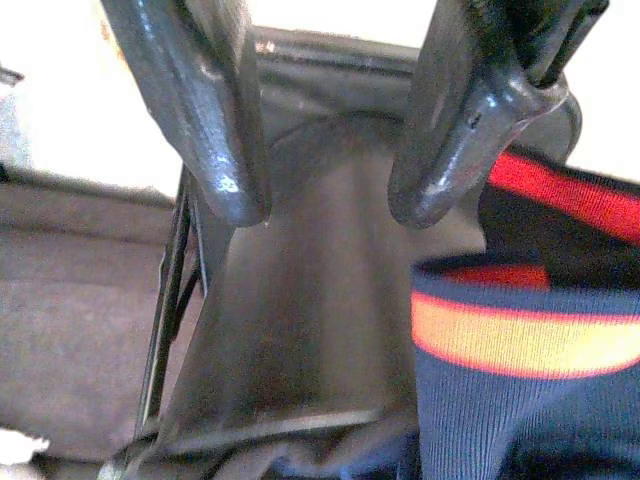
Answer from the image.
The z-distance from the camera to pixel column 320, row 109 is 34 cm.
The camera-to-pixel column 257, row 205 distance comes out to 9 cm.
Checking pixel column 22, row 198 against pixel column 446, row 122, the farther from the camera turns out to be pixel column 22, row 198.
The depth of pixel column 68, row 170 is 85 cm.
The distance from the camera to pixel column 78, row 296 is 60 cm.
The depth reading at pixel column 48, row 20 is 66 cm.
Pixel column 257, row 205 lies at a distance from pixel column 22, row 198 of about 93 cm.
